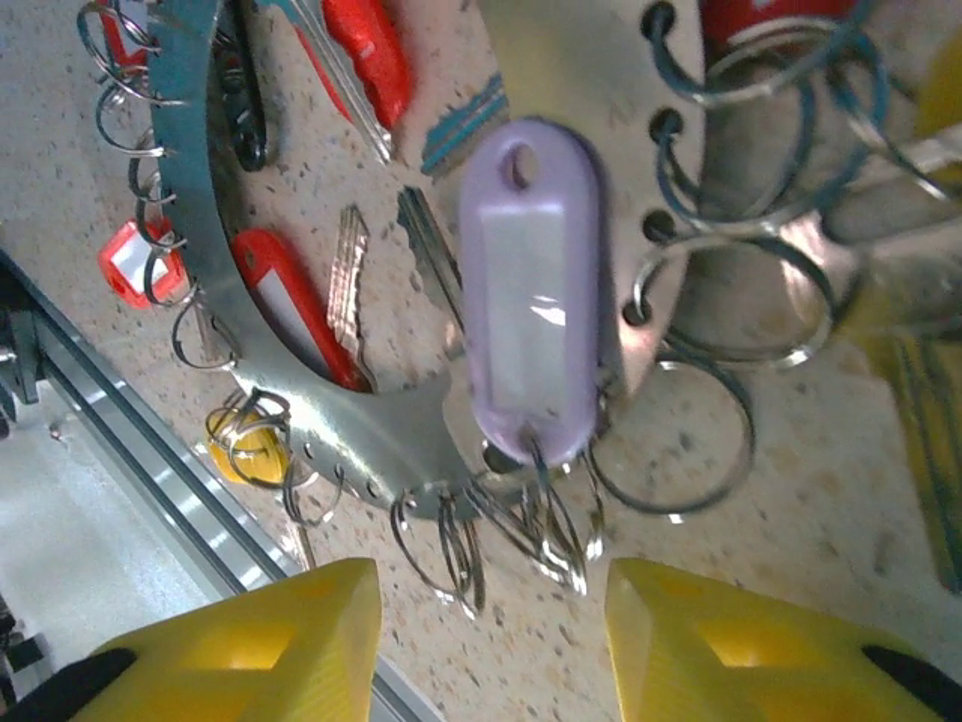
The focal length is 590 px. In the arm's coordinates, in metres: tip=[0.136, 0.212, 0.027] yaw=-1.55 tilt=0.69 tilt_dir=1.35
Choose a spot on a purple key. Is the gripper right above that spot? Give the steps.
Purple key: pixel (529, 218)
Spot straight below the gripper: (540, 545)
Offset right in the image ~ 0.002 m
Offset up in the image ~ 0.056 m
Image right, in the arm's axes = (cos(yaw), sin(yaw)) = (cos(-1.55), sin(-1.55)) = (0.021, -1.000)
Image up, in the arm's axes = (-sin(yaw), cos(yaw)) = (1.000, 0.021)
Move = offset right * image right + offset up * image up = 0.002 * (0.021, -1.000) + 0.056 * (1.000, 0.021) = (0.056, -0.001) m
New position = tip + move = (0.136, 0.212) + (0.056, -0.001) = (0.192, 0.211) m
Distance to move = sqrt(0.056**2 + (-0.001)**2) = 0.056 m
Lined up (within 0.02 m)? 0.056 >= 0.02, so no
